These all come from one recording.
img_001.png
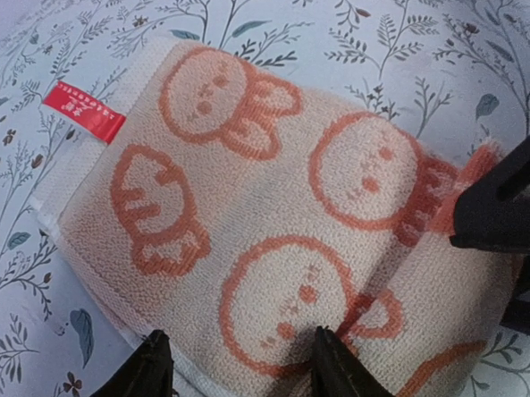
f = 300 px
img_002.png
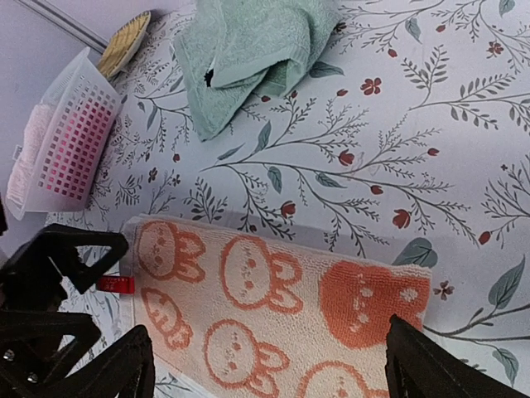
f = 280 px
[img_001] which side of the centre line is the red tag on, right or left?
Left.
